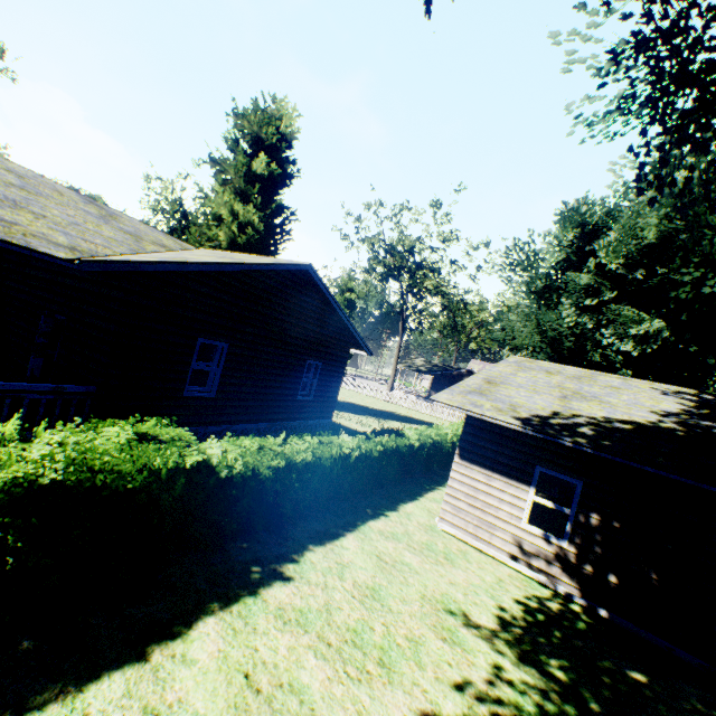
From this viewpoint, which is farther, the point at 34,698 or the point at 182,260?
the point at 182,260

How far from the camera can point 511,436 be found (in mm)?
9531

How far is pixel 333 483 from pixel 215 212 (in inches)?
796

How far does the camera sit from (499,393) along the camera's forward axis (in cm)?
1029

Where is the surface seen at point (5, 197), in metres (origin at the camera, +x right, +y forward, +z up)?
(-6.83, 6.93, 3.11)

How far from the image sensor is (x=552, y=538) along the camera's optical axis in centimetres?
863

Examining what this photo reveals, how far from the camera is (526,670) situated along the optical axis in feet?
18.8

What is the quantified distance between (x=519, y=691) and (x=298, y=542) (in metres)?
4.49

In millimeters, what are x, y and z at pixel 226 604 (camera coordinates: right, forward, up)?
(-1999, 5445, -3752)

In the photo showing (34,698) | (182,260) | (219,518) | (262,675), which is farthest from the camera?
(182,260)

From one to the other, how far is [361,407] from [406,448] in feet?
62.9

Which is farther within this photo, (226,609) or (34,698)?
(226,609)

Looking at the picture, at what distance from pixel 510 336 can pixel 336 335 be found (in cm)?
4036

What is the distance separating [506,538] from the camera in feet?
30.3

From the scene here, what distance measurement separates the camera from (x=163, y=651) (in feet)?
14.6

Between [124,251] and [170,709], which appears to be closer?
[170,709]

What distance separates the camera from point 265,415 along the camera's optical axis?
12516 mm

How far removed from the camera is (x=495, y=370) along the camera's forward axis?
1249cm

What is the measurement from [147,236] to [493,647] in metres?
13.3

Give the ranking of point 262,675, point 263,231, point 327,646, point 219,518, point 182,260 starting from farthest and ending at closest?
point 263,231 → point 182,260 → point 219,518 → point 327,646 → point 262,675

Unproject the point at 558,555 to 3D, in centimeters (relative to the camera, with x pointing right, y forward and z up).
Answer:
(477, 851, -469)

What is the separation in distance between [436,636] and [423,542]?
327 centimetres

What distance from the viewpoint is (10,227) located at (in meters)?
5.92
